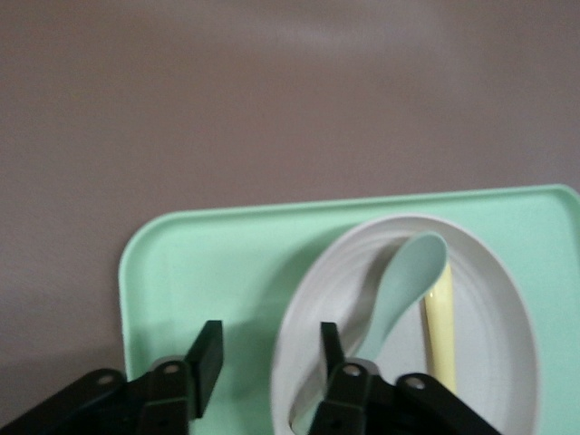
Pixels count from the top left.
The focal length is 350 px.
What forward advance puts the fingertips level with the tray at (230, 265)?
1.9 inches or so.
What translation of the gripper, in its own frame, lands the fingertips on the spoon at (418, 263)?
Using the gripper's own axes, the move from the fingertips to the spoon at (418, 263) is 3.5 inches right, 1.2 inches up and 2.2 inches forward.
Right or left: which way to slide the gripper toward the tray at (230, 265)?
Left, I think.
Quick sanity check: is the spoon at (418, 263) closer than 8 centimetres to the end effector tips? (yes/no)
no
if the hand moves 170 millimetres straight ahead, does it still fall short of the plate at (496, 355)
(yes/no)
no
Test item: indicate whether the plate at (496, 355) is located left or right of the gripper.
It's right for the plate at (496, 355).
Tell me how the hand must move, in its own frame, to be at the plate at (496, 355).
Move the gripper 6.2 inches right, 1.7 inches down and 3.3 inches forward.
